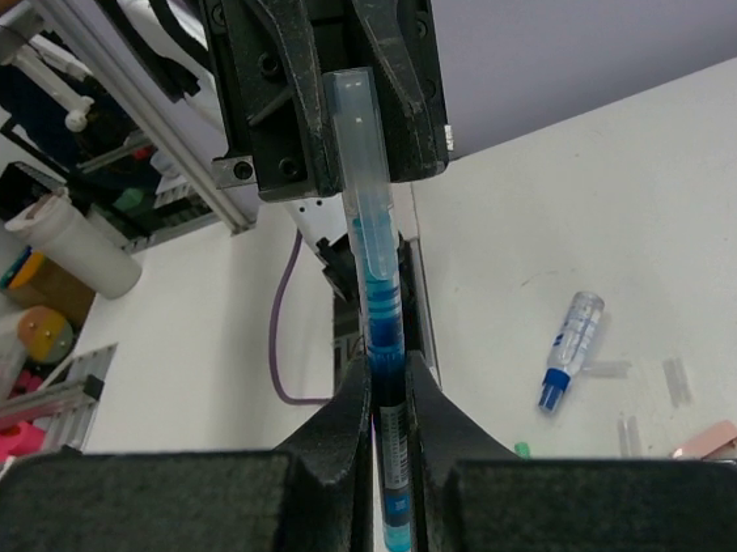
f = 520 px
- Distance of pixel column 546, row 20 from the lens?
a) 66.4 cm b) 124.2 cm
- a) 66.4 cm
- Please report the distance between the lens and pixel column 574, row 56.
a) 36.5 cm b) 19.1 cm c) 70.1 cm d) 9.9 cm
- c) 70.1 cm
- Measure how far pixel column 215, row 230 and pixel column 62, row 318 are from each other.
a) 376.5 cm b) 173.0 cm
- b) 173.0 cm
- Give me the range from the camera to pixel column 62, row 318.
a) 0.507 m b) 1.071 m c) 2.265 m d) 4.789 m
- c) 2.265 m
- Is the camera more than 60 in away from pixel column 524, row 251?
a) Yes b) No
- b) No
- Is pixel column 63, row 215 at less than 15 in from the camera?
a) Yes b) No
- b) No
